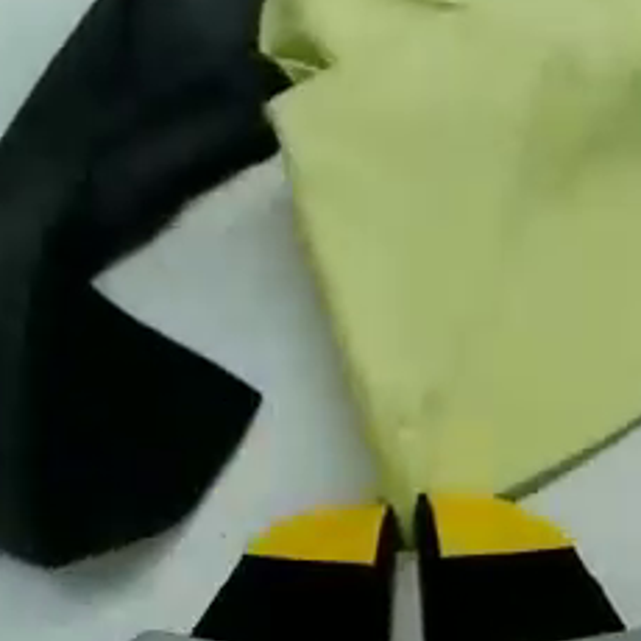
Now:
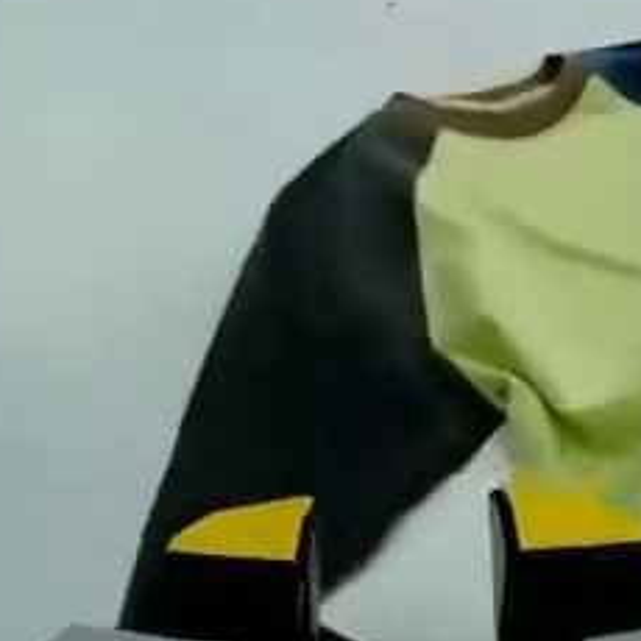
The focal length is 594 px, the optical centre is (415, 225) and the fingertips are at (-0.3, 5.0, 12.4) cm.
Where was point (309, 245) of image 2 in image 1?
out of view
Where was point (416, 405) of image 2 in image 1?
[232, 95]
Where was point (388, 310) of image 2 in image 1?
[223, 25]
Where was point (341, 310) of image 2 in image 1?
[178, 25]
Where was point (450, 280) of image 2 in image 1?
[288, 3]
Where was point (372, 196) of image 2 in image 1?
out of view
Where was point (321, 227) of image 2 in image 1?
out of view
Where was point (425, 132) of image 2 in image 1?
out of view
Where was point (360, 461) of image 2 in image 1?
[169, 141]
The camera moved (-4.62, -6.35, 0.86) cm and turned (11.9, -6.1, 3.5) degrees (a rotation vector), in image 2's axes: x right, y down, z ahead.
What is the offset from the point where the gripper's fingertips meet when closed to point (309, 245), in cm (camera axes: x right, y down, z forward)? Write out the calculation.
Same point in image 1: out of view, so can't triangulate
Depth ≈ 26.0 cm
Right of the camera = (x - centre x) · depth / focal length = (309 - 415) · 26.0 / 594 = -4.6 cm
Down from the camera = (y - centre y) · depth / focal length = (245 - 225) · 26.0 / 594 = 0.9 cm
From the fingertips = (right, down, depth) - fingertips = (-4.6, 0.9, 26.0) - (-0.3, 5.0, 12.4) = (-4.3, -4.1, 13.6) cm
Between the fingers? no
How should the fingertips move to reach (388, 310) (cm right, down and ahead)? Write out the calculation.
Same point in image 1: (223, 25)
Lens distortion: too large to triangulate
Depth ≈ 23.4 cm
Right of the camera = (x - centre x) · depth / focal length = (388 - 415) · 23.4 / 594 = -1.1 cm
Down from the camera = (y - centre y) · depth / focal length = (310 - 225) · 23.4 / 594 = 3.3 cm
From the fingertips = (right, down, depth) - fingertips = (-1.1, 3.3, 23.4) - (-0.3, 5.0, 12.4) = (-0.8, -1.7, 11.0) cm
Between the fingers? no
